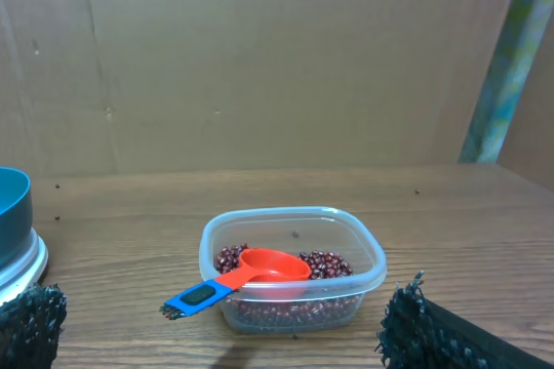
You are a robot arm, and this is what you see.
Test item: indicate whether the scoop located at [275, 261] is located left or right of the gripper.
right
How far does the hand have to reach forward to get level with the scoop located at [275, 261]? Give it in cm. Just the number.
18.4
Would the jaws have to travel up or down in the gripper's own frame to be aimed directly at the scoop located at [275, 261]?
down
